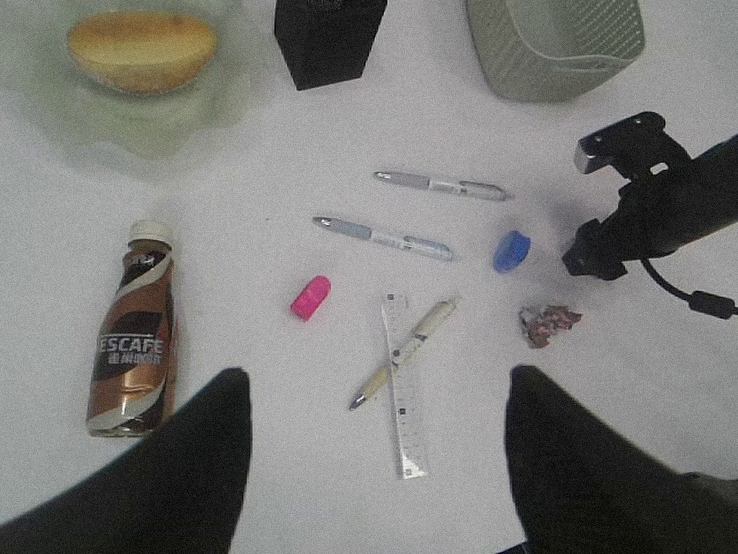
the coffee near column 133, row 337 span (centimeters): 16.3
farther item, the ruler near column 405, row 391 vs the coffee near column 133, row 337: ruler
